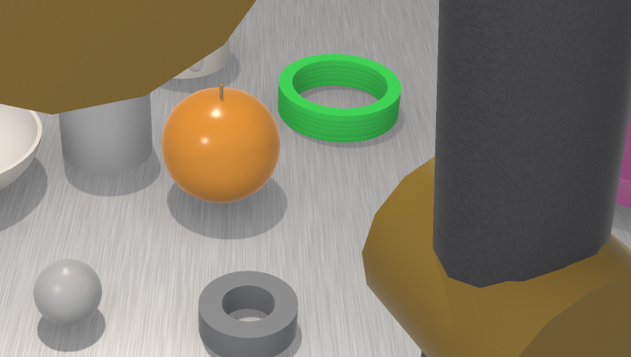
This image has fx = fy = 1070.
Comparing point x=410, y=343 and point x=62, y=123, the more distant object is point x=62, y=123.
The distance separating the ball at x=68, y=291 and point x=379, y=258 is roughly 22.1cm.
The distance from the camera to the ball at x=68, y=291 is 61.5cm.
The photo places point x=55, y=315 at a depth of 61.9cm.
